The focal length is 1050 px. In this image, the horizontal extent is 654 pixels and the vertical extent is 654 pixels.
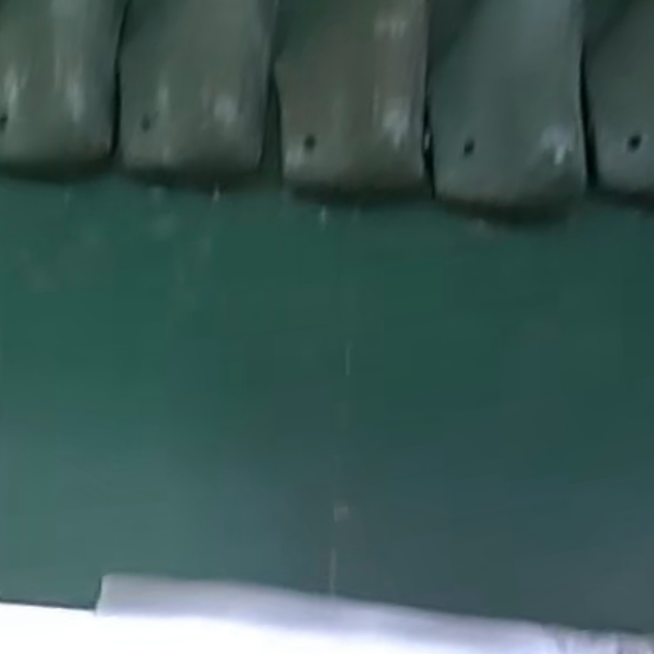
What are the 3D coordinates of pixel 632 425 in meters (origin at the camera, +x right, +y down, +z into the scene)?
(0.178, 0.059, 0.637)

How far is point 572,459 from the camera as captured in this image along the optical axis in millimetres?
631

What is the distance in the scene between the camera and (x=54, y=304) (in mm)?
617

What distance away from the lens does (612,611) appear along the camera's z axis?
0.590 metres

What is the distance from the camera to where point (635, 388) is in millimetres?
646

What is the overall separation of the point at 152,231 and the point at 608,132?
27.6 centimetres

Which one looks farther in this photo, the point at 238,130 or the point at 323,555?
the point at 238,130

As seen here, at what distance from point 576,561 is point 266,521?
184 millimetres

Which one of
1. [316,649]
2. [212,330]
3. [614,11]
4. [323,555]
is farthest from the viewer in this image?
[614,11]

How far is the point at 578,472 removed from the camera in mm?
627

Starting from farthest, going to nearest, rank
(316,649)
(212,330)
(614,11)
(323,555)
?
1. (614,11)
2. (212,330)
3. (323,555)
4. (316,649)

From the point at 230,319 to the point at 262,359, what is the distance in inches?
1.31

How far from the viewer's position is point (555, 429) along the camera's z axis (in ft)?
2.100

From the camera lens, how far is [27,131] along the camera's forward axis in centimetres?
62.3

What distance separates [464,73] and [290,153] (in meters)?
0.112

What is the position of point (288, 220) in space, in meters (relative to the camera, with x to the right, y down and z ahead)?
(-0.024, -0.063, 0.643)

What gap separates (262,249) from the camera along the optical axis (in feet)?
2.092

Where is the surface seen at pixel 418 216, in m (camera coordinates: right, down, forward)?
(0.053, -0.065, 0.650)

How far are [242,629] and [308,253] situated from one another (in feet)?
0.770

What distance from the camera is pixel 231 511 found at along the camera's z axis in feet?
1.861

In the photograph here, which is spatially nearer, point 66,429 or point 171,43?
point 66,429

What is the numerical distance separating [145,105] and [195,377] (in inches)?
6.71
